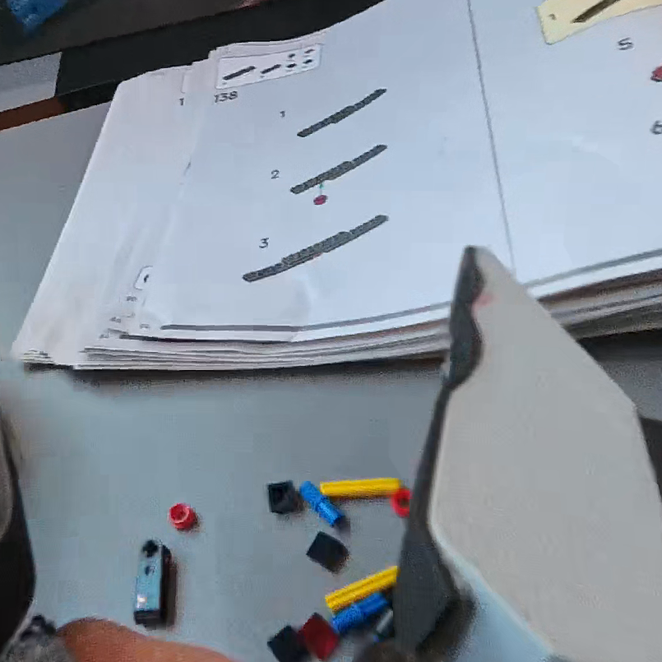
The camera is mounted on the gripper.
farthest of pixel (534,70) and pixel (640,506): pixel (534,70)
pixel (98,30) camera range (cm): 38
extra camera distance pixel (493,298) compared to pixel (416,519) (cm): 4
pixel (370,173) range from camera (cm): 26
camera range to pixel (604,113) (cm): 22
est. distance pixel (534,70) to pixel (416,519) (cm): 22
